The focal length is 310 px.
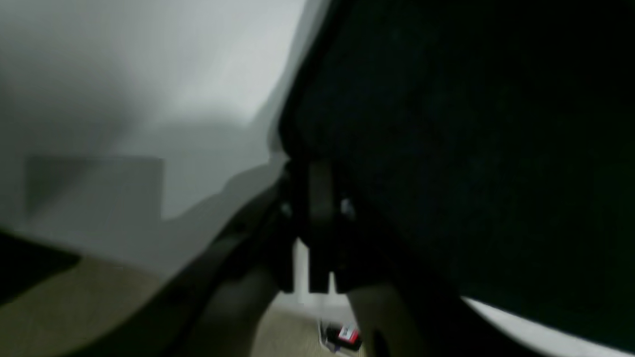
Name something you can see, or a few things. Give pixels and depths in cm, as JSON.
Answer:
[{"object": "black cloth", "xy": [479, 147], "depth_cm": 13.2}]

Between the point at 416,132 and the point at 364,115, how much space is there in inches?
0.90

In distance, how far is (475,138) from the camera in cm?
13.2

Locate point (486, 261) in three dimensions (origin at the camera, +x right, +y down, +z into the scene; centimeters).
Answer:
(7.6, 3.7, 13.9)

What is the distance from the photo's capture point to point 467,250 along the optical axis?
5.41 inches

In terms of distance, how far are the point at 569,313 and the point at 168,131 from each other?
20.2 cm

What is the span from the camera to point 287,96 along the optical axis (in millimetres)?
128

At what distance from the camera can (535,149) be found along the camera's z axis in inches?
5.37

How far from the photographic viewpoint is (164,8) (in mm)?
115

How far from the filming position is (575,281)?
0.15 meters

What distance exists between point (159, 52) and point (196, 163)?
0.150ft

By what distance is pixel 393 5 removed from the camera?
12.8 cm

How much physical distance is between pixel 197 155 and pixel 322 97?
0.06 metres

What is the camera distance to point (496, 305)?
142mm

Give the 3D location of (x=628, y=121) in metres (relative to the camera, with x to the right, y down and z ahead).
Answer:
(0.147, -0.027, 0.147)
